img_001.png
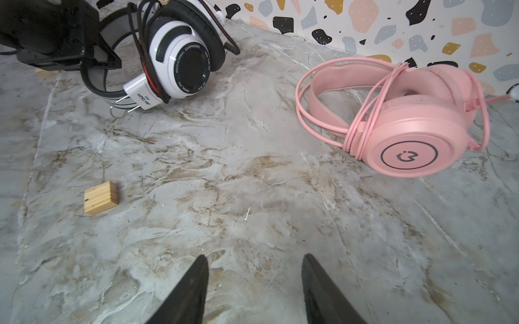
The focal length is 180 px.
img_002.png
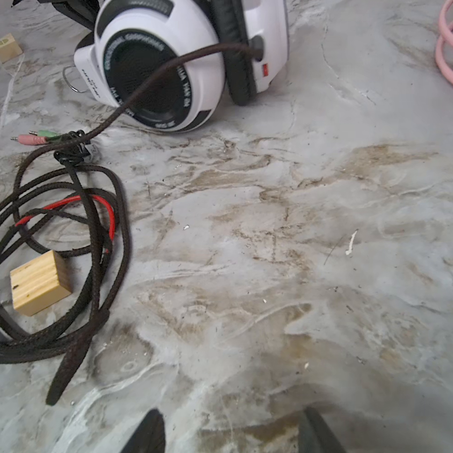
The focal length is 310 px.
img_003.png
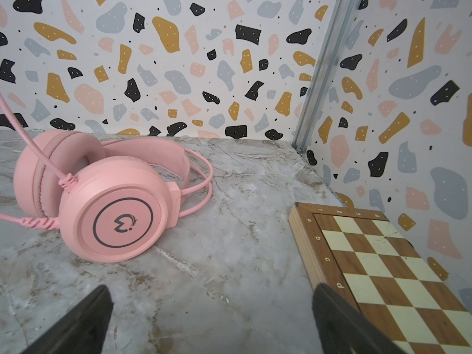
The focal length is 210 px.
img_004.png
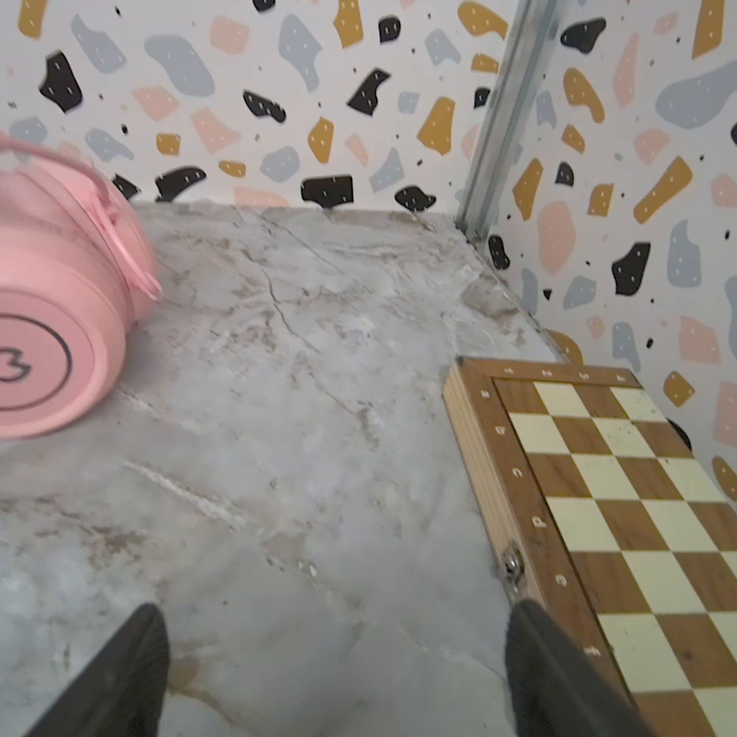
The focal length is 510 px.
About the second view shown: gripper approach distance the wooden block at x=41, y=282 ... 11 centimetres
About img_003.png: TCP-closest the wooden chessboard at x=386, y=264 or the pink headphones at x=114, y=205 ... the pink headphones
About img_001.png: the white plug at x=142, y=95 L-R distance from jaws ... 16 centimetres to the left
